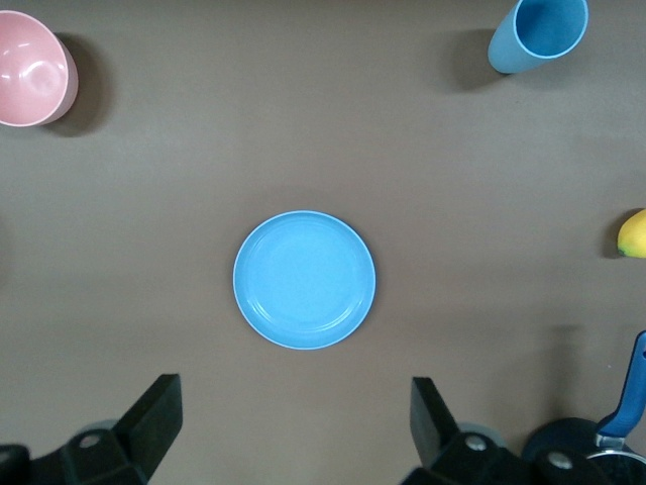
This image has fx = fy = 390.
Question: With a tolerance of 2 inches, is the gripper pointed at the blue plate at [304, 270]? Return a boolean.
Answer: True

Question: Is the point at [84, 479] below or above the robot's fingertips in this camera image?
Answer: Below.

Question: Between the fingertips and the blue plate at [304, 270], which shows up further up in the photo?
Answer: The blue plate at [304, 270].

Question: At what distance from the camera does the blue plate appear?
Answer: Around 22.2 inches.

